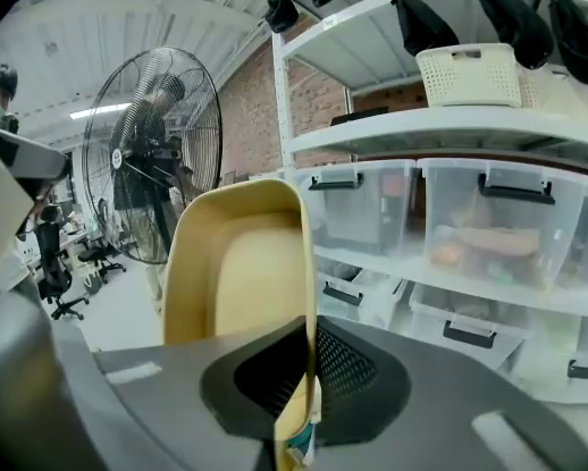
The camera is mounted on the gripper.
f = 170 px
Depth of the container located at (x=237, y=278) from the viewer? Answer in a sentence. The camera sees the container located at (x=237, y=278) at a depth of 16.3 cm.
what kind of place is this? it looks like a workshop or office space with a brick wall and white storage shelves.
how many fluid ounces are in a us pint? there are 16 us fluid ounces in a us pint.
Between the spot at (x=463, y=238) and the spot at (x=388, y=141), what's closest to the camera? Answer in a sentence. In the comparison between the spot at (x=463, y=238) and the spot at (x=388, y=141), the closer to the camera is the spot at (x=463, y=238).
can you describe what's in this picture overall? a gripper in the foreground is up against a pale yellow open container, with white shelves of clear plastic bins behind it on the right. on the left there's a big black fan, a person partly behind it, and some office chairs further back. the room has a brick wall and a white ceiling.
closer one? the spot at (x=375, y=195) / the spot at (x=292, y=293)
Answer in a sentence. Between the spot at (x=375, y=195) and the spot at (x=292, y=293), the one closer to the camera is the spot at (x=292, y=293).
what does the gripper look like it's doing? it seems to be holding or handling a pale yellow container.
depth from camera for the spot at (x=311, y=97)
Answer in a sentence. The camera is separated from the spot at (x=311, y=97) by 116.0 cm.
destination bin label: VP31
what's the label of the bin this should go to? it should go to the bin labelled VP31.
